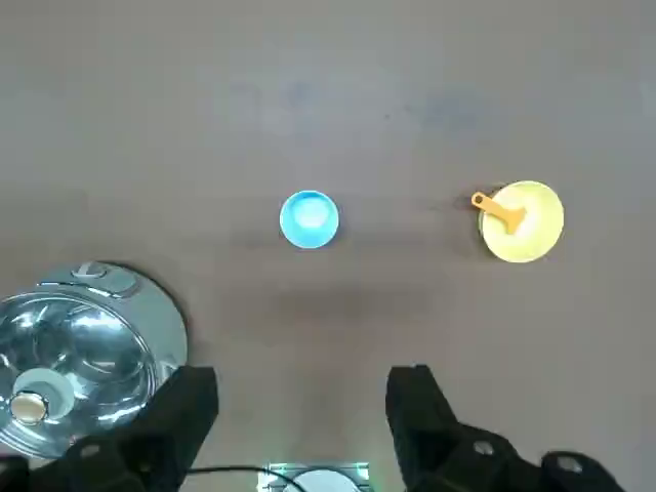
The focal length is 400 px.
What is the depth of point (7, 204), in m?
0.58
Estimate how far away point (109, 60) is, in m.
0.54
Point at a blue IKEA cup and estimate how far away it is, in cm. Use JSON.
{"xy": [309, 219], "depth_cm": 59.1}
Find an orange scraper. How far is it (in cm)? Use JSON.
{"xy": [499, 210], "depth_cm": 57.2}
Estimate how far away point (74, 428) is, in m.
0.54
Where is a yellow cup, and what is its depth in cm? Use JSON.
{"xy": [526, 222], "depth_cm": 60.5}
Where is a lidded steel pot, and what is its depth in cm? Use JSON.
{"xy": [83, 353], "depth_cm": 58.9}
